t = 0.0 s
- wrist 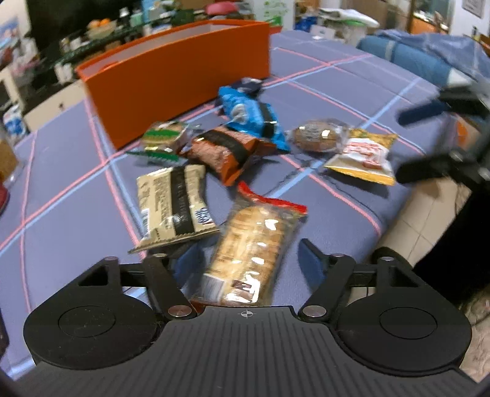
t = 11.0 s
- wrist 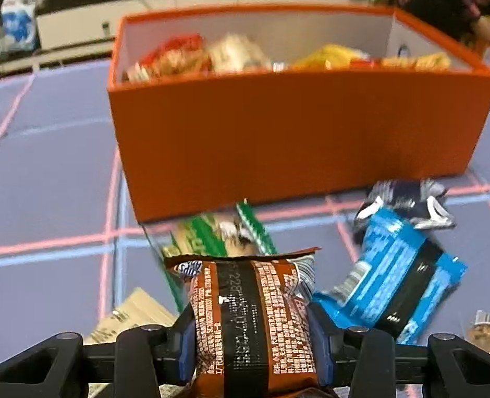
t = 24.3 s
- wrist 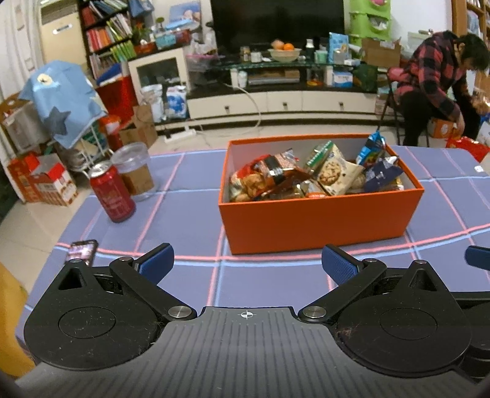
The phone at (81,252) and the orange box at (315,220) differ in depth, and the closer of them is the orange box.
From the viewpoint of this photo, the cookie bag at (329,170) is 332 millimetres away.
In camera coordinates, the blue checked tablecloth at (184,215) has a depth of 415 millimetres.
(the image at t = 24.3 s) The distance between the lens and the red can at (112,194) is 375 millimetres.
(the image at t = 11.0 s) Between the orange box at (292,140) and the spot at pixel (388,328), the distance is 130 millimetres.
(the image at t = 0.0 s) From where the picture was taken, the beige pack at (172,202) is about 173 millimetres away.
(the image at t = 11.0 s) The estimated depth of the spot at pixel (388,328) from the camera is 182 millimetres.
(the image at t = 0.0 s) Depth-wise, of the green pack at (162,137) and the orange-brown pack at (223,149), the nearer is the orange-brown pack.
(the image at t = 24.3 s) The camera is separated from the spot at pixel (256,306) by 270 millimetres.
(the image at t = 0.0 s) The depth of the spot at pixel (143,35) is 1212 millimetres.
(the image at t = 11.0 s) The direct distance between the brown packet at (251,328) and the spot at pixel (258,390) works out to 21 millimetres.
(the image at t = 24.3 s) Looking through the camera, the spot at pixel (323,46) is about 1331 millimetres away.
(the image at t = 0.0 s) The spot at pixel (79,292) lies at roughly 56 millimetres from the camera.
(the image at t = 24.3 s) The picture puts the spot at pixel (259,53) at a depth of 1382 millimetres.
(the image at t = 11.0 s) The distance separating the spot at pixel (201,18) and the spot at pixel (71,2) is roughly 1357 millimetres.
